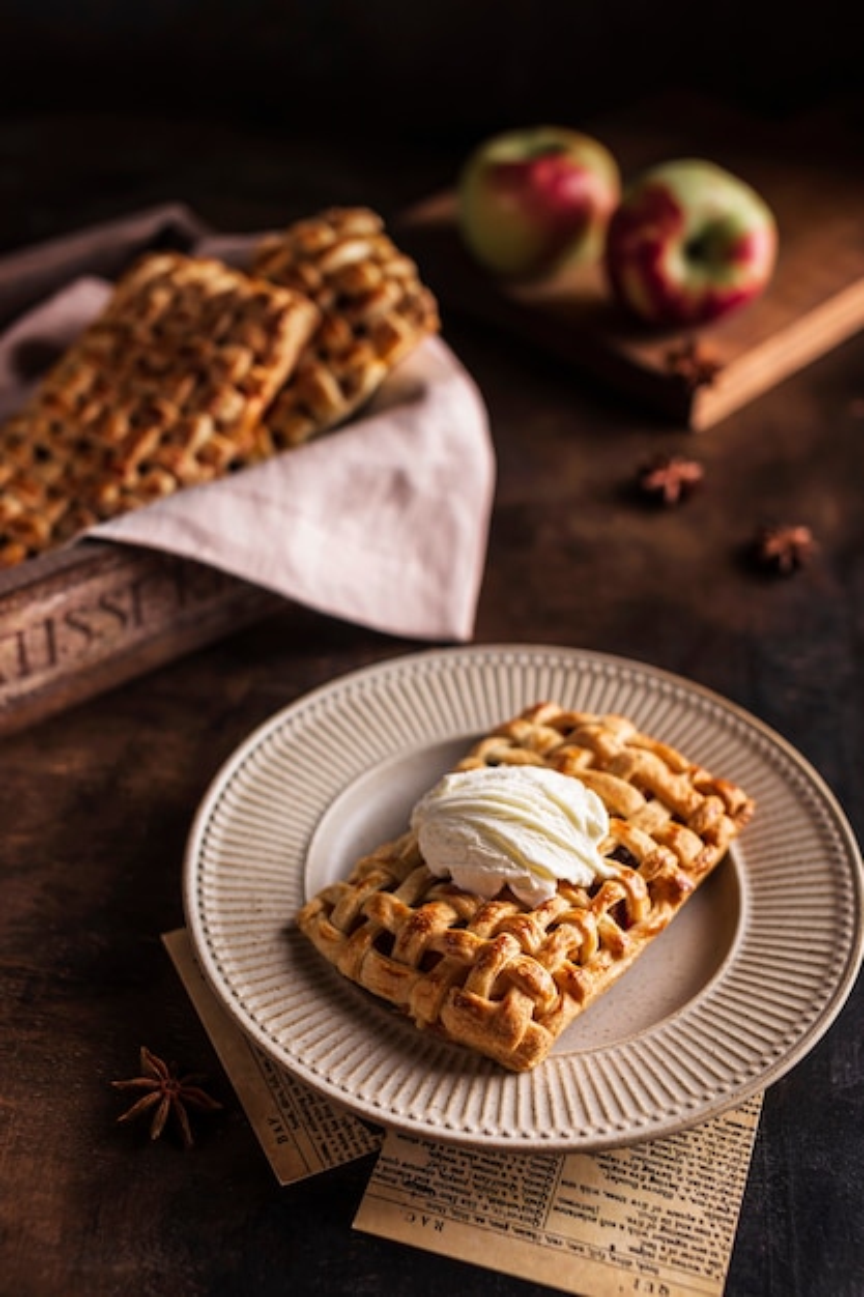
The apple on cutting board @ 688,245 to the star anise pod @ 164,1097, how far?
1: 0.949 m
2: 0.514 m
2
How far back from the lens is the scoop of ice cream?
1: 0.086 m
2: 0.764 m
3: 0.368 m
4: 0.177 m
2
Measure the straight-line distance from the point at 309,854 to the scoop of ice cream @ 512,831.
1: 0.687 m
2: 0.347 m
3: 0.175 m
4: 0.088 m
4
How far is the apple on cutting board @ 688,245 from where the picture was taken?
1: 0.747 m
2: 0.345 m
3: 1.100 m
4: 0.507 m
3
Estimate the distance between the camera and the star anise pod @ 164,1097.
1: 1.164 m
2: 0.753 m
2
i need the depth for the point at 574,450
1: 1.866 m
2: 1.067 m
2
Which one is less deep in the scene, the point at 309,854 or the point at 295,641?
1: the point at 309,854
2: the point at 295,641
1
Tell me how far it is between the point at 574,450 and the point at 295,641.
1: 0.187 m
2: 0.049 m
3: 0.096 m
1
